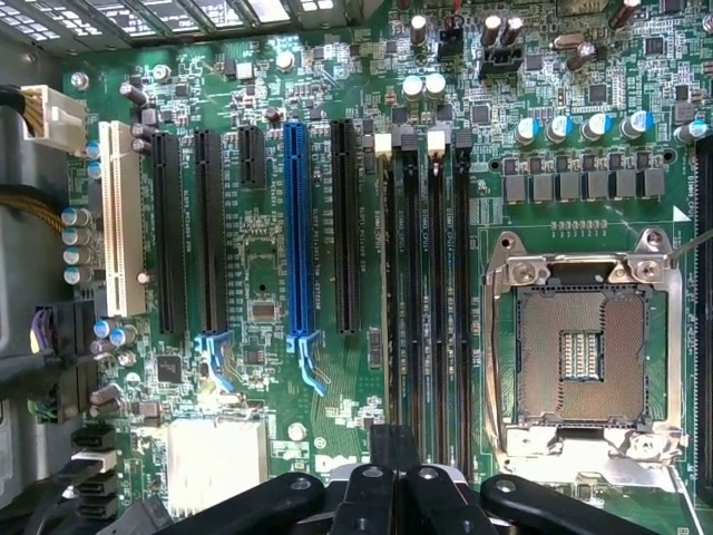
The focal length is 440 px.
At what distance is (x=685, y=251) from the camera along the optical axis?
16.1 centimetres

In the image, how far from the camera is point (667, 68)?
6.75 inches

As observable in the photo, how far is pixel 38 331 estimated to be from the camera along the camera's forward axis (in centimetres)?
17.7

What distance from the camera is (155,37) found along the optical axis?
0.20 m

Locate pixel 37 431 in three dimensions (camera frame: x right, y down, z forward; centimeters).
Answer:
(-14.8, 7.4, 20.2)

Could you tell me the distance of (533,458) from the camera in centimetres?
18.0

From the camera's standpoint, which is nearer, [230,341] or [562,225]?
[562,225]

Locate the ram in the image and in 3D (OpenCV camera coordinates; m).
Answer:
(390, 290), at (0.015, 0.008, 0.189)

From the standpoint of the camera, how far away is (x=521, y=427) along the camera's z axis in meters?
0.18

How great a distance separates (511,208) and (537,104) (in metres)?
0.04

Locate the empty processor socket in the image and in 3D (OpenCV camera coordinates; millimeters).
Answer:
[582, 351], at (93, 33, 180)

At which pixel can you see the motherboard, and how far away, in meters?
[335,67], 0.190 meters

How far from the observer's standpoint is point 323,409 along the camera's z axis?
0.20 meters

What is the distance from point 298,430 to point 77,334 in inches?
4.34

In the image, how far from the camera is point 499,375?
18.5 centimetres

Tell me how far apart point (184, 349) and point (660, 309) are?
0.21 meters

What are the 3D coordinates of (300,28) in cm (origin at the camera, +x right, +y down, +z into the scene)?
(-2.4, -10.7, 19.1)

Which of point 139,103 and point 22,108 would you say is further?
point 139,103

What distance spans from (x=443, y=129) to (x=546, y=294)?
0.263 feet
